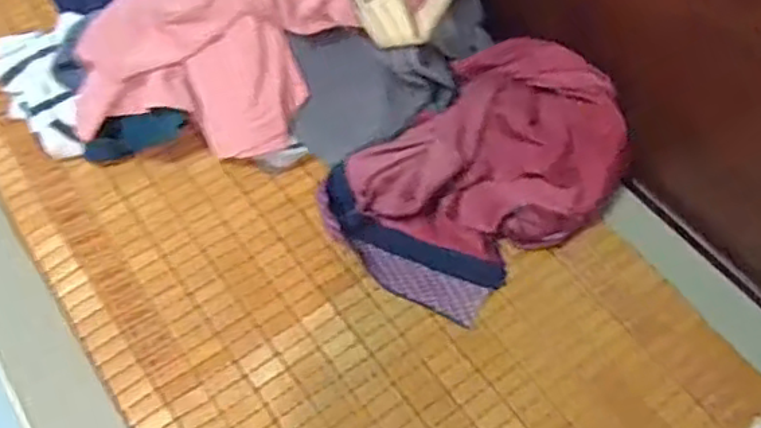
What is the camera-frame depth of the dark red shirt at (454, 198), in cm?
71.1
